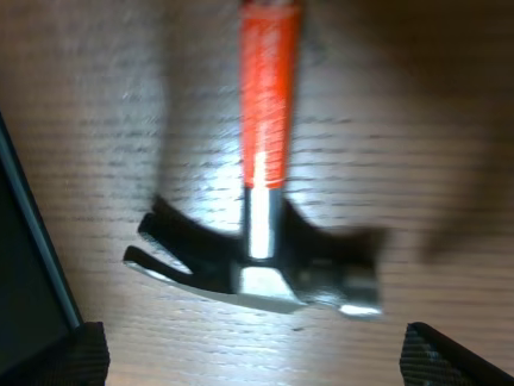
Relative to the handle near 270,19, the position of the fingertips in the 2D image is lower.
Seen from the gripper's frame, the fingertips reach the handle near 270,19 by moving 0.3cm right, 7.4cm up and 0.6cm forward.
